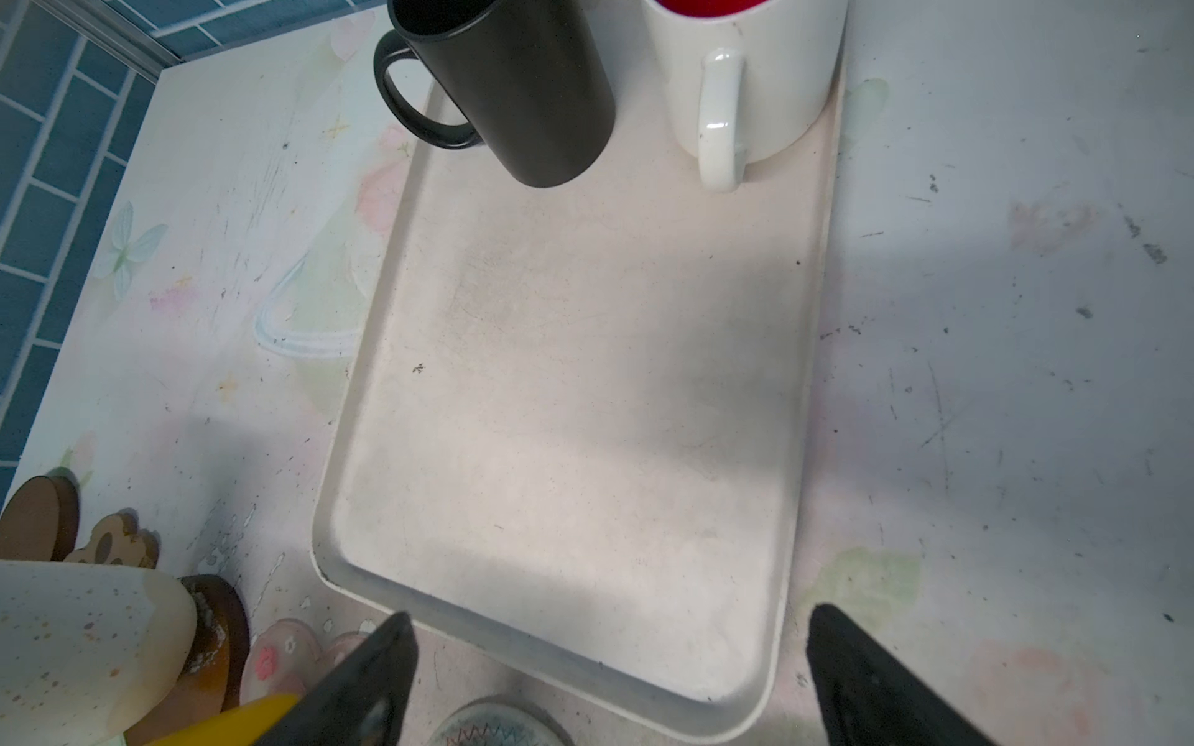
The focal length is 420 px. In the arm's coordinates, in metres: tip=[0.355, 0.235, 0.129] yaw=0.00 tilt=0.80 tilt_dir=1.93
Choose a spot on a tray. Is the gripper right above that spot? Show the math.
Tray: pixel (582, 421)
Spot straight below the gripper: (685, 570)
Gap right in the image ≈ -0.050 m
Gap up in the image ≈ 0.069 m
Image right, in the arm's axes = (cos(yaw), sin(yaw)) = (cos(0.00), sin(0.00)) = (1.000, 0.000)
Image up, in the arm's axes = (-sin(yaw), cos(yaw)) = (0.000, 1.000)
Move = gap right × image right + gap up × image up = -0.050 × (1.000, 0.000) + 0.069 × (0.000, 1.000) = (-0.050, 0.069) m
Goal = tip + move = (0.355, 0.235) + (-0.050, 0.069) = (0.305, 0.304) m
Length of the move = √((-0.050)² + 0.069²) = 0.085 m
Lined up (within 0.02 m)? 0.085 ≥ 0.02, so no
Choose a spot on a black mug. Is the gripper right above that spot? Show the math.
Black mug: pixel (517, 97)
Spot straight below the gripper: (685, 570)
Gap right in the image ≈ -0.057 m
Gap up in the image ≈ 0.207 m
Image right, in the arm's axes = (cos(yaw), sin(yaw)) = (cos(0.00), sin(0.00)) = (1.000, 0.000)
Image up, in the arm's axes = (-sin(yaw), cos(yaw)) = (0.000, 1.000)
Move = gap right × image right + gap up × image up = -0.057 × (1.000, 0.000) + 0.207 × (0.000, 1.000) = (-0.057, 0.207) m
Goal = tip + move = (0.355, 0.235) + (-0.057, 0.207) = (0.298, 0.442) m
Length of the move = √((-0.057)² + 0.207²) = 0.215 m
Lined up (within 0.02 m)? 0.215 ≥ 0.02, so no
